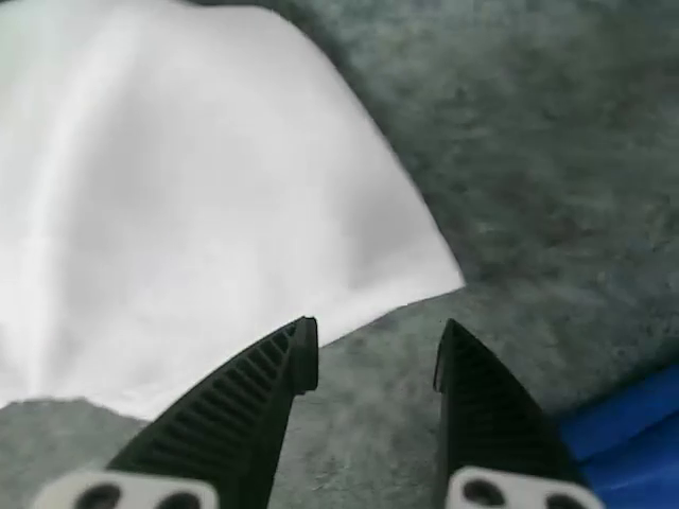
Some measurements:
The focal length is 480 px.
From the look of it, pixel (647, 115) is twelve centimetres from the camera.
The distance between the lens and pixel (324, 89) is twelve centimetres.
Comparing pixel (498, 493) with pixel (414, 197), the nearer to the camera is pixel (498, 493).
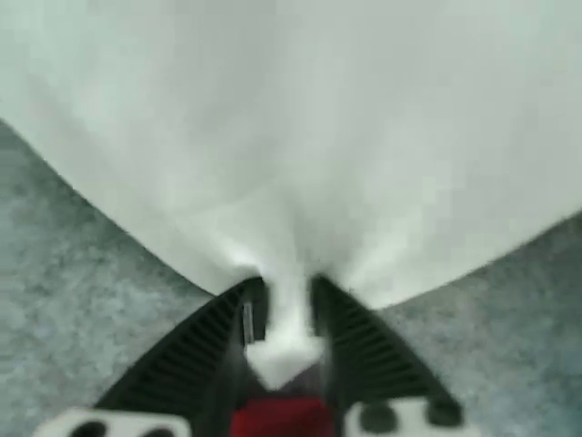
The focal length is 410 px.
From the look of it, pixel (364, 421) is eight centimetres from the camera.
The distance between the lens and pixel (140, 404) is nine centimetres.
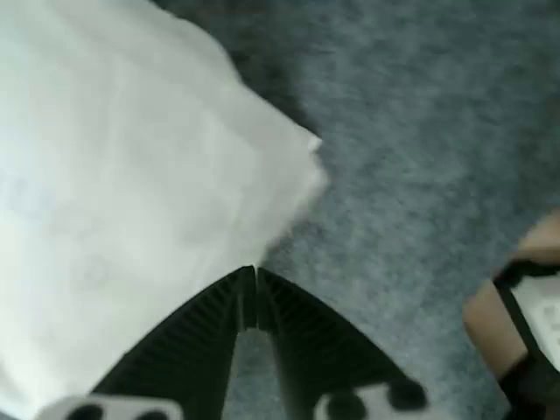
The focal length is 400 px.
From the look of it, pixel (434, 235) is sixteen centimetres from the camera.
The distance between the lens and pixel (227, 105) is thirteen centimetres.
